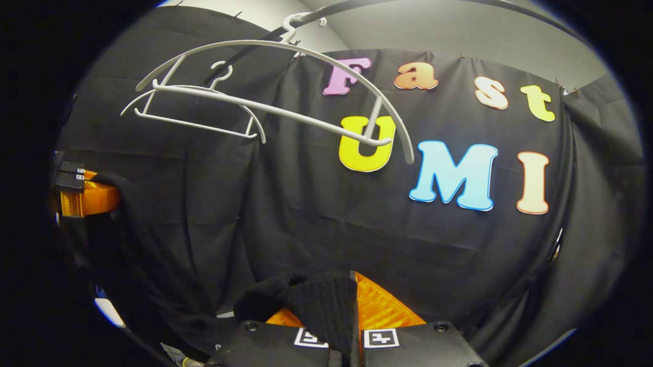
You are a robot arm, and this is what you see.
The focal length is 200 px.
Q: From this vantage point, how far off is the point at 204,217?
a) 30cm
b) 83cm
c) 59cm
d) 42cm
A: b
Q: From the viewpoint of this shot, is the point at 404,294 under 50cm away?
a) Yes
b) No
A: b
Q: Kindly provide the distance between the point at 452,280 and the point at 370,254.
a) 8cm
b) 37cm
c) 4cm
d) 17cm
A: b
Q: what is distance between the point at 204,217 and the point at 396,56
a) 86cm
b) 141cm
c) 52cm
d) 232cm
A: b
Q: What's the z-distance of the point at 370,254 from the camera?
a) 135cm
b) 44cm
c) 77cm
A: c
Q: Can you estimate how far the point at 389,75 is from the point at 404,294?
a) 120cm
b) 55cm
c) 262cm
d) 25cm
A: a
